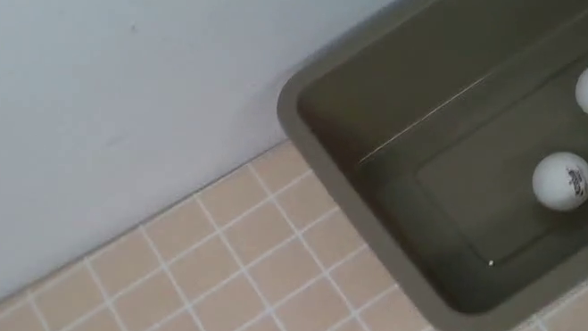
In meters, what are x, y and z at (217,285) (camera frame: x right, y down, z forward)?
(-0.055, 0.087, 0.584)

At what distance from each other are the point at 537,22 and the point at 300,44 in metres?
0.184

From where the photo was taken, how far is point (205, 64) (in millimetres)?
550

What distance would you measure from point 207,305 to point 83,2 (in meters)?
0.226

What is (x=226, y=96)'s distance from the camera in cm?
58.2

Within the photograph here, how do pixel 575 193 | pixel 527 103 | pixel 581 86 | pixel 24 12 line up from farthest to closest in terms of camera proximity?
pixel 527 103 > pixel 581 86 > pixel 575 193 > pixel 24 12

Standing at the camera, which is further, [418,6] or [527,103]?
[527,103]

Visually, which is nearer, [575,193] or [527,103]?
[575,193]

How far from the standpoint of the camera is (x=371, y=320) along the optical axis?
1.771 ft

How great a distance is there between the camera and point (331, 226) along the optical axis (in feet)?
1.926

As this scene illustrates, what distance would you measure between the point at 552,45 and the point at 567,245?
174 millimetres

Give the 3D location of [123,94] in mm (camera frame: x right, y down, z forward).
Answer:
(-109, -45, 534)

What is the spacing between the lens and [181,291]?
1.931 ft

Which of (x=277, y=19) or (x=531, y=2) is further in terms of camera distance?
(x=531, y=2)

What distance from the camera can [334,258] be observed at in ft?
1.879

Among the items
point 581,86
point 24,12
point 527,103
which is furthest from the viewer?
point 527,103

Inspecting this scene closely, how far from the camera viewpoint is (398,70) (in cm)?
57.2

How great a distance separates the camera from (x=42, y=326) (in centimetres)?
60.1

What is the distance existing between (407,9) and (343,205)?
6.00 inches

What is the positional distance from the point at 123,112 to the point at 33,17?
101 millimetres

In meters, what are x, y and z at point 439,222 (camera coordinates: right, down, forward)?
(0.103, 0.040, 0.564)

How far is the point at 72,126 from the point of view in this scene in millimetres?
534

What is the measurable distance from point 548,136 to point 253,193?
224 millimetres
